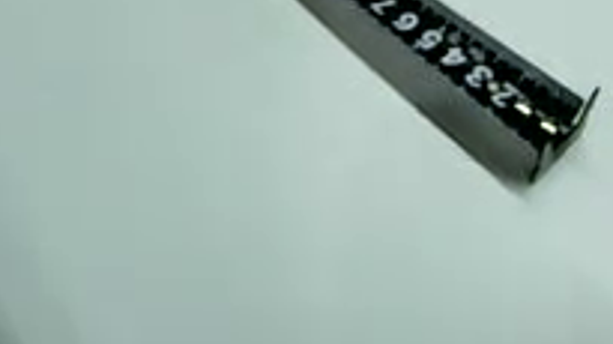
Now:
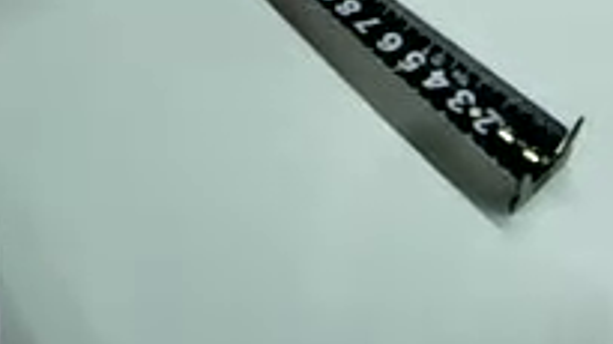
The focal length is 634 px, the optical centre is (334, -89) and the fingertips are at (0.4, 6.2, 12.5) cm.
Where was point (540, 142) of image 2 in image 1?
[557, 113]
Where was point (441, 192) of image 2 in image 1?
[458, 165]
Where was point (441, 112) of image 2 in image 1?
[460, 87]
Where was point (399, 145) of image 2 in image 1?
[416, 120]
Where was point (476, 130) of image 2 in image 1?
[495, 103]
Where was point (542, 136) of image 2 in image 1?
[559, 107]
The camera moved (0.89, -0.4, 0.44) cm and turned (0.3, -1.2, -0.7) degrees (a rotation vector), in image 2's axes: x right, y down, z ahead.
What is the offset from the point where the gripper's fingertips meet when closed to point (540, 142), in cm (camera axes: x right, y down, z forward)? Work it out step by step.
Match in image 1: (557, 113)
Lens distortion: noticeable, but triangulation still works here
Without the rotation = (557, 113) rotated by (-0.3, 1.2, 0.7) degrees = (570, 121)
Parallax in x = 570 − 540 = 30 px
Pixels from centre = 570 − 334 = 236 px
Depth = (focal length × move right − pixels from centre × move ahead) ÷ parallax = (634 × 0.89 − 236 × 0.44) ÷ 30 = (564.26 − 103.84) ÷ 30 = 460.42 ÷ 30 = 15.3 cm
Right of the camera ≈ 5.4 cm
Down from the camera ≈ 6.1 cm
Offset = (right, down, depth) − fingertips = (5.4, 6.1, 15.3) − (0.4, 6.2, 12.5) = (5.0, -0.1, 2.8) cm
Is that point where the fingertips would close? no
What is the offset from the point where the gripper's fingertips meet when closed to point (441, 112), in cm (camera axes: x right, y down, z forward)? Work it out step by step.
Match in image 1: (460, 87)
Lens distortion: small
Without the rotation = (460, 87) rotated by (-0.3, 1.2, 0.7) degrees = (472, 93)
Parallax in x = 472 − 441 = 31 px
Pixels from centre = 472 − 334 = 138 px
Depth = (focal length × move right − pixels from centre × move ahead) ÷ parallax = (634 × 0.89 − 138 × 0.44) ÷ 31 = (564.26 − 60.72) ÷ 31 = 503.54 ÷ 31 = 16.2 cm
Right of the camera ≈ 2.8 cm
Down from the camera ≈ 5.4 cm
Offset = (right, down, depth) − fingertips = (2.8, 5.4, 16.2) − (0.4, 6.2, 12.5) = (2.4, -0.8, 3.7) cm
Is that point where the fingertips would close? no
